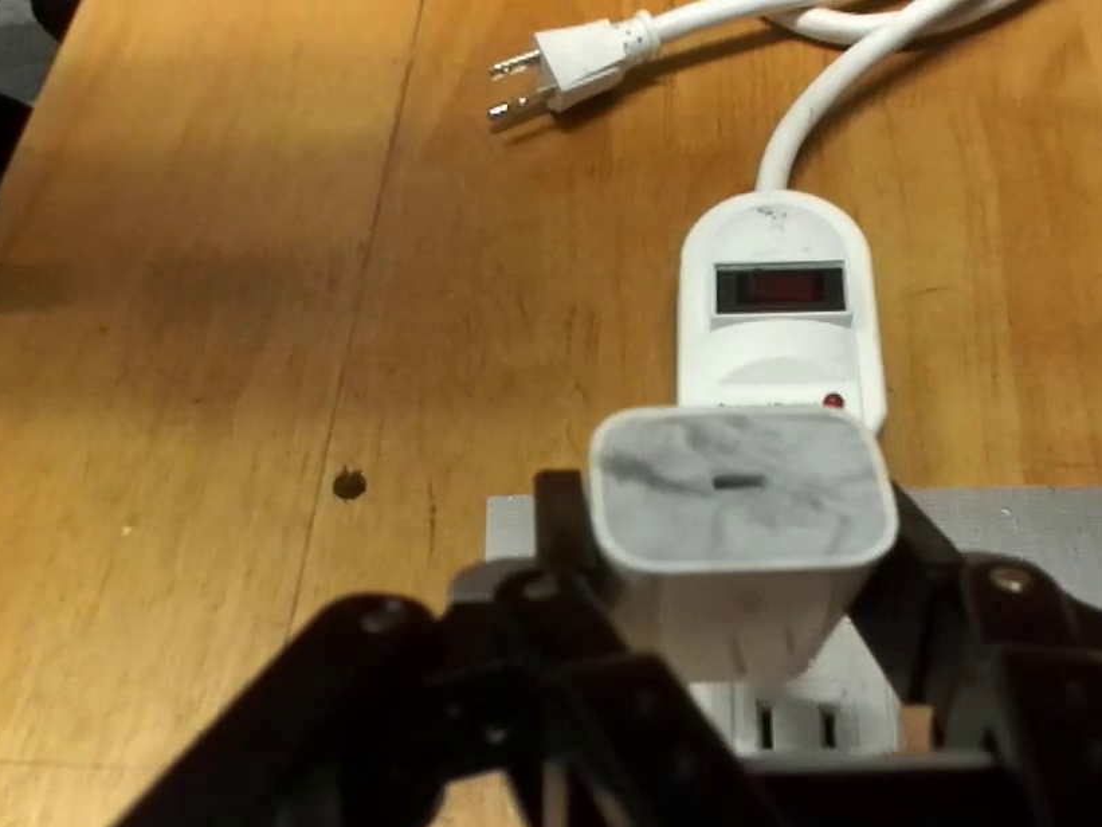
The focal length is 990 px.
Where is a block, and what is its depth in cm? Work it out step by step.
Location: (741, 497)
Edge pixels: (596, 546), (893, 546)
Apparent span = 893 - 596 = 297 px
True span ≈ 4.2 cm
Depth = focal length * true span / apparent span = 990 * 4.2 / 297 = 14.0 cm
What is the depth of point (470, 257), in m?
0.31
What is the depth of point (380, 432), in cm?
28.4
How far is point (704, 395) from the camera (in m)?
0.24
